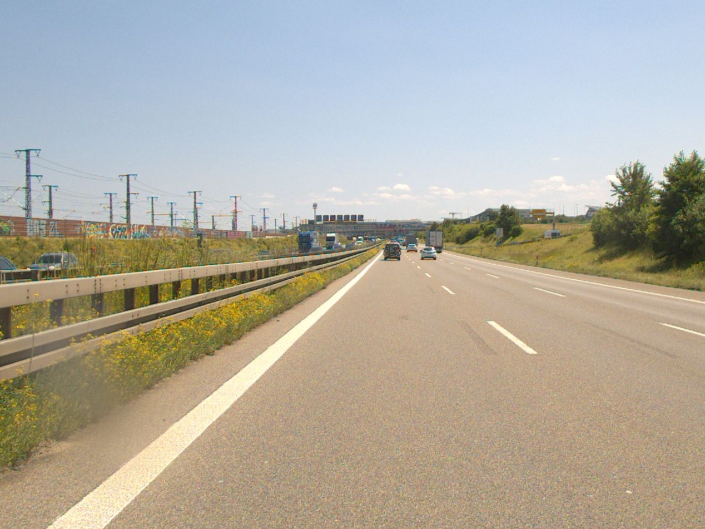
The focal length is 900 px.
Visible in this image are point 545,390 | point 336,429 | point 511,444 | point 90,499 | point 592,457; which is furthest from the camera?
point 545,390

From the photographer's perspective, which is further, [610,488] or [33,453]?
[33,453]

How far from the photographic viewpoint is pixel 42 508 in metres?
5.35

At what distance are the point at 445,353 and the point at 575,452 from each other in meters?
6.33

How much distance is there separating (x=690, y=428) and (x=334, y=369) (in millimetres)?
4826

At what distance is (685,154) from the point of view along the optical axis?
207 ft

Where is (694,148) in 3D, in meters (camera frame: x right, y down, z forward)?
(24.33, -7.85, 62.38)

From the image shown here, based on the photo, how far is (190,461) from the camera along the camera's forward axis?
649cm

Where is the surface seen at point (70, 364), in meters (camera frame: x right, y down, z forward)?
(-2.55, 0.86, 8.38)

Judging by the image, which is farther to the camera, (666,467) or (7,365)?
(7,365)

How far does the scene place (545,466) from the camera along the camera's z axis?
6.27 meters

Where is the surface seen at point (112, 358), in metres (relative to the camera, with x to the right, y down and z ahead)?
(-2.30, 0.86, 8.80)

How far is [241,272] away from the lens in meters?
21.4

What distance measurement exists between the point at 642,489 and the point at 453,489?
1.22m

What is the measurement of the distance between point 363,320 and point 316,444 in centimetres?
1172

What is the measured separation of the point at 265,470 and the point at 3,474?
1670 mm

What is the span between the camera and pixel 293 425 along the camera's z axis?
790 centimetres

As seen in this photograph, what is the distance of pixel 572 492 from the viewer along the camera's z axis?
5.61 m

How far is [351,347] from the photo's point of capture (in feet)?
45.2

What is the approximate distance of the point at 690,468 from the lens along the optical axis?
620 centimetres

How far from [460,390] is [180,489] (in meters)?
4.51

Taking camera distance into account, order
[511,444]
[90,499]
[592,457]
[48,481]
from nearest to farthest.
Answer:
[90,499]
[48,481]
[592,457]
[511,444]

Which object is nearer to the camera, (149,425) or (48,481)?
(48,481)
